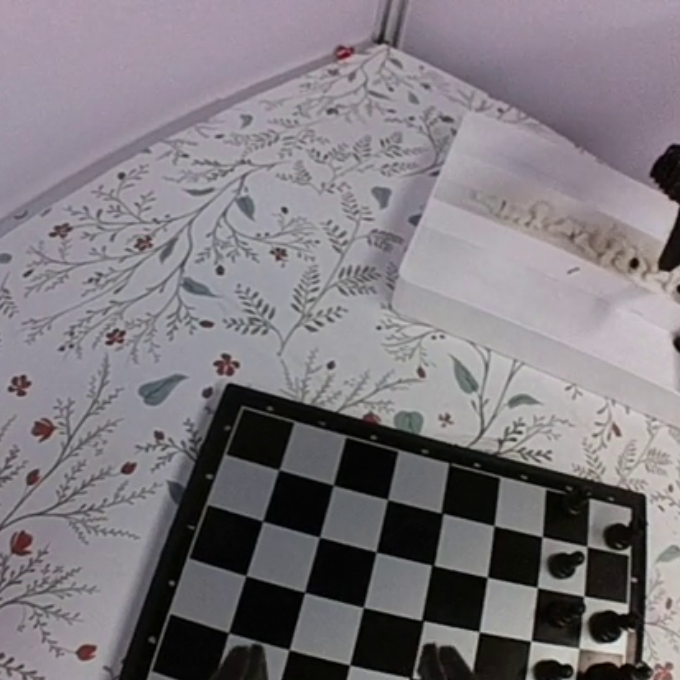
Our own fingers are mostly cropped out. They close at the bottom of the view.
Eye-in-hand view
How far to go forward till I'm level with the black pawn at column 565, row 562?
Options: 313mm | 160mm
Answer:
160mm
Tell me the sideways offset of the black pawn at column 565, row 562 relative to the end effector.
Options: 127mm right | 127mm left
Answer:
127mm right
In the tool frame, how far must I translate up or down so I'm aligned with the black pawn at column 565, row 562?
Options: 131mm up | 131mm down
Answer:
131mm down
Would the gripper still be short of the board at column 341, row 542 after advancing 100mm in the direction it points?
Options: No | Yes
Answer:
Yes
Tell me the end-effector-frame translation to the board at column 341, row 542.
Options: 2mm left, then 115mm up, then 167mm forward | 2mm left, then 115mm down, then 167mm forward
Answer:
2mm left, then 115mm down, then 167mm forward
